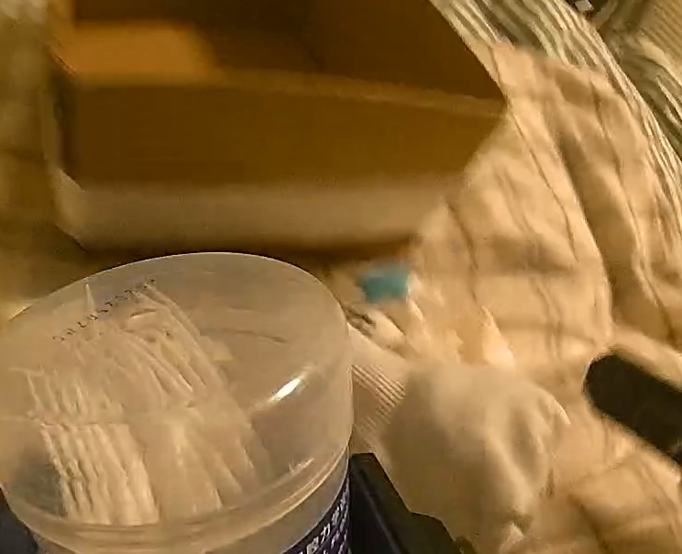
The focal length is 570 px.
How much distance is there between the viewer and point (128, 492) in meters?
0.07

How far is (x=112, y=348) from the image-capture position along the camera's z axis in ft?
0.26

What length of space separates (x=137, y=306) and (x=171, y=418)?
26 millimetres

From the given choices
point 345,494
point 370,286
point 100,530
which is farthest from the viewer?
point 370,286

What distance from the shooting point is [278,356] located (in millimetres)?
81

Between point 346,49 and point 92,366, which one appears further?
point 346,49

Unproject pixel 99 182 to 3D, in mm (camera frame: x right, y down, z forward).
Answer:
(-90, -37, 196)

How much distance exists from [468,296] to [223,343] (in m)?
0.25

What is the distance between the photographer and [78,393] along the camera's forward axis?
0.07 metres

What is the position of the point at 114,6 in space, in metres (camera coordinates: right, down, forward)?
(-0.146, -0.190, 0.335)

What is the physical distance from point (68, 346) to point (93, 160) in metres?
0.13

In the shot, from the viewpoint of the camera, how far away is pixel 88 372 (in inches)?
3.00

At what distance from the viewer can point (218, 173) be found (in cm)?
20.9

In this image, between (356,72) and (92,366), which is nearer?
(92,366)

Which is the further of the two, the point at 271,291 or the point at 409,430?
the point at 409,430

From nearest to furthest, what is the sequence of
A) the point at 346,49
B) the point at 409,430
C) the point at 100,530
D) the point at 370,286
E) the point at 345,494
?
the point at 100,530
the point at 345,494
the point at 409,430
the point at 370,286
the point at 346,49

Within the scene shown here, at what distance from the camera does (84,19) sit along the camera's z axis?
13.10 inches

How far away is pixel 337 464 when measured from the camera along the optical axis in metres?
0.08

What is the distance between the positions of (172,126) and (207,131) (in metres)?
0.01

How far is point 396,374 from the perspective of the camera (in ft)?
0.80

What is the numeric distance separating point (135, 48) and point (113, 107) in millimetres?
197

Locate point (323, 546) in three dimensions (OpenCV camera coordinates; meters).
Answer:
(-0.001, 0.042, 0.083)

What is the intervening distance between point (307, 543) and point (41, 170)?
25.1cm
